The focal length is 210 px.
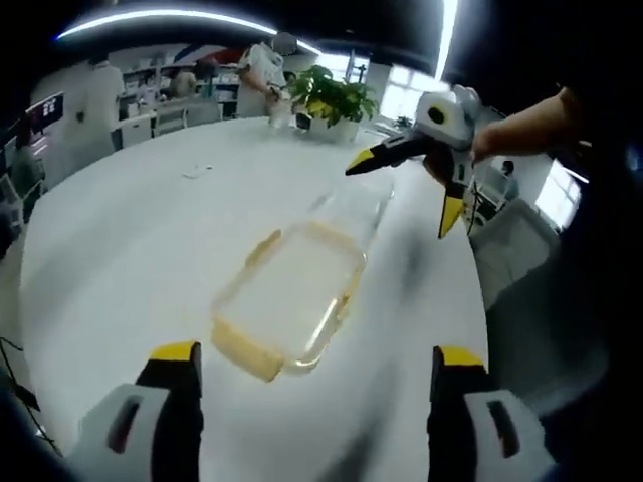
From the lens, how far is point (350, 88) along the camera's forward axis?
639mm

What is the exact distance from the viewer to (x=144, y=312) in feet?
0.496

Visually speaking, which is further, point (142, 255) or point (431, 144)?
point (431, 144)

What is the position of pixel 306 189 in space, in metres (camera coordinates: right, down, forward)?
(-0.022, -0.115, 0.399)

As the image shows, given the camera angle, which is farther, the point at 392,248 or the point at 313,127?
the point at 313,127

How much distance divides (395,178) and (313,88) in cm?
46.9

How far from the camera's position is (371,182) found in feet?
1.657

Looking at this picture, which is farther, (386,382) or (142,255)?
(142,255)

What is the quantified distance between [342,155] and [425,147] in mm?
448

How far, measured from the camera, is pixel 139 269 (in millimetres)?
184

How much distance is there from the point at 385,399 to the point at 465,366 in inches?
4.06

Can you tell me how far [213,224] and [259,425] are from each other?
25.1 cm

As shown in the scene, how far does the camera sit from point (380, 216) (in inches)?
14.84

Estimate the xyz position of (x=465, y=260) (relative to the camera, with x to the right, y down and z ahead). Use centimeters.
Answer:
(28.0, 2.2, 33.3)

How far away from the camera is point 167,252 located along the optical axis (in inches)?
8.44

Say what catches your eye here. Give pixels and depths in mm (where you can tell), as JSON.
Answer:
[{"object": "clear container", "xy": [291, 301]}, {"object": "potted plant", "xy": [332, 101], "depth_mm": 663}, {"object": "yellow latch", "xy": [247, 351], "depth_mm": 148}, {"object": "white round table", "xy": [121, 231]}]

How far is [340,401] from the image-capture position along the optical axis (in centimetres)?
13.9

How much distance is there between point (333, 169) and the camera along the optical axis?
20.49 inches
